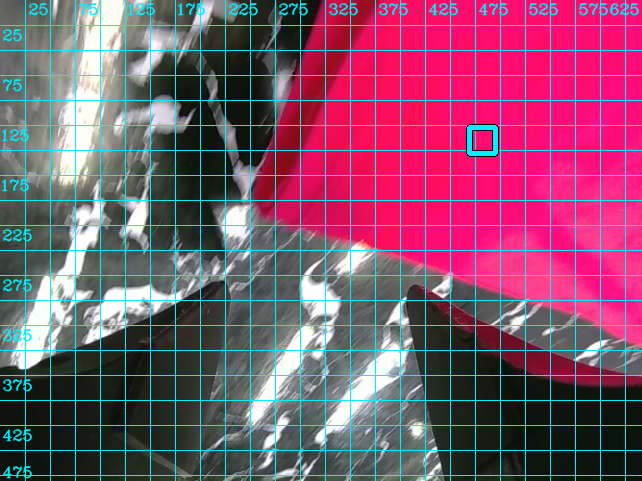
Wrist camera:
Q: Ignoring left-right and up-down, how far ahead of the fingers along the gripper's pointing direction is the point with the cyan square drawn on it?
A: About 0.046 m.
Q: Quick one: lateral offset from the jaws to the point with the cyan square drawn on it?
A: 0.063 m right.
